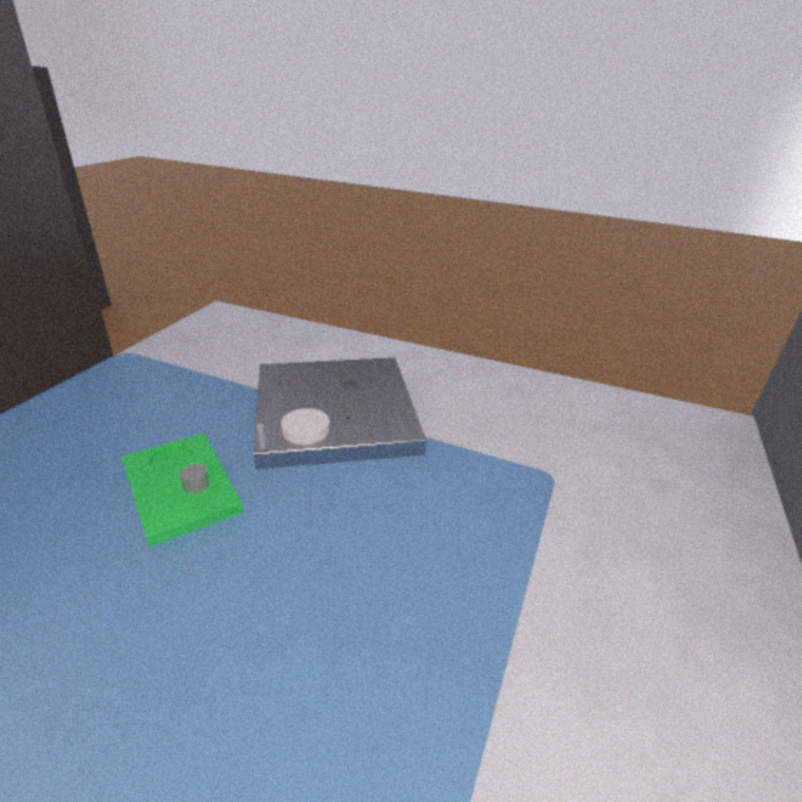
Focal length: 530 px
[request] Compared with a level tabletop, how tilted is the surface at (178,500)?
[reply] about 0 deg
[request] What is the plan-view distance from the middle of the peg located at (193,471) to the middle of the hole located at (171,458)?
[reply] about 4.8 centimeters
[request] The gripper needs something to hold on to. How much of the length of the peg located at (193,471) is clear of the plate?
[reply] about 1.5 centimeters
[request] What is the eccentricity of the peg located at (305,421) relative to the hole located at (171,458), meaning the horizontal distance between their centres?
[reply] about 12.5 centimeters
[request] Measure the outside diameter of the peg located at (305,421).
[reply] about 4.6 centimeters
